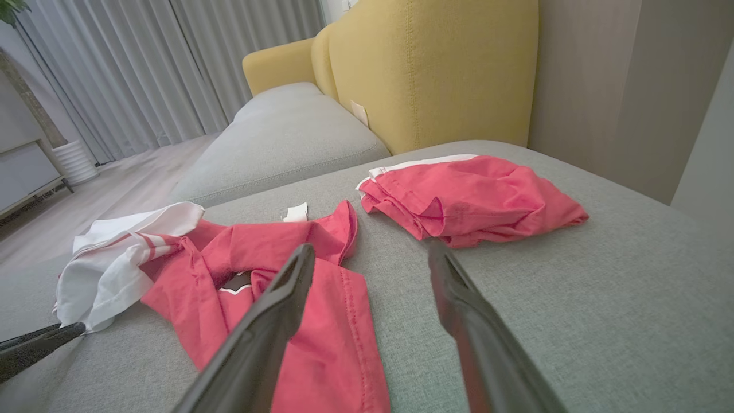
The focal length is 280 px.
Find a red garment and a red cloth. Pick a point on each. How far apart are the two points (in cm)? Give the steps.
Red garment: pixel (332, 374), depth: about 16.6 cm
Red cloth: pixel (467, 201), depth: about 22.8 cm
Offset across the image: about 14.8 cm
Depth offset = 22.8 - 16.6 = 6.2 cm
Total distance = sqrt(offset across the image^2 + depth offset^2) = sqrt(14.8^2 + 6.2^2) = 16.0 cm
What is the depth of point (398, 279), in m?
0.231
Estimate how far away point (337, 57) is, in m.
1.222
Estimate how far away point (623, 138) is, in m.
0.504
